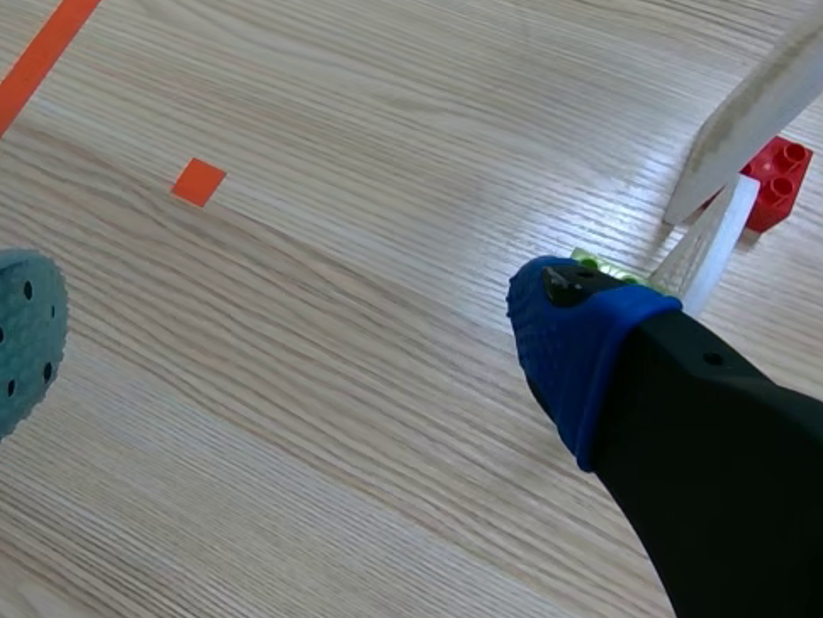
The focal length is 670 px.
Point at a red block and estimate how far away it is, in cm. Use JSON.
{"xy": [783, 163], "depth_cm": 26.8}
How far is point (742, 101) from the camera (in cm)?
24.5
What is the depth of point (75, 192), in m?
0.319
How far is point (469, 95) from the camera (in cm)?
31.4
